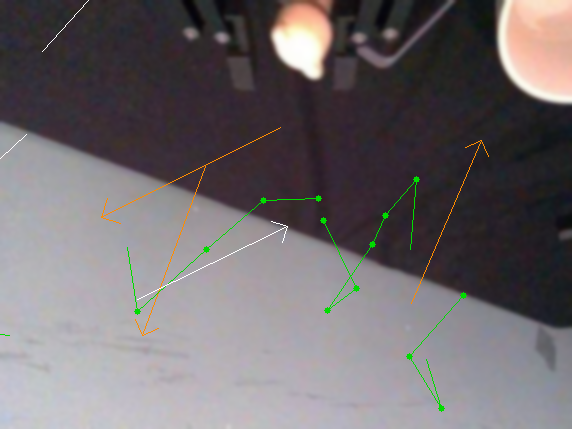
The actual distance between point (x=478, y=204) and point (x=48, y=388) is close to 16 in.
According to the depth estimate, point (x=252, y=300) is 17 in from the camera.
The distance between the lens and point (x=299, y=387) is 16 in.
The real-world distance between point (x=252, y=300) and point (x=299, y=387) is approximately 4 in.
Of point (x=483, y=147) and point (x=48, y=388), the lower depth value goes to point (x=48, y=388).
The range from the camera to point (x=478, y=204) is 18 in.
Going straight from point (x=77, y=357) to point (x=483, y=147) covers 15 in.
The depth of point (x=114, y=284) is 15 in.
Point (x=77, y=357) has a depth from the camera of 13 in.
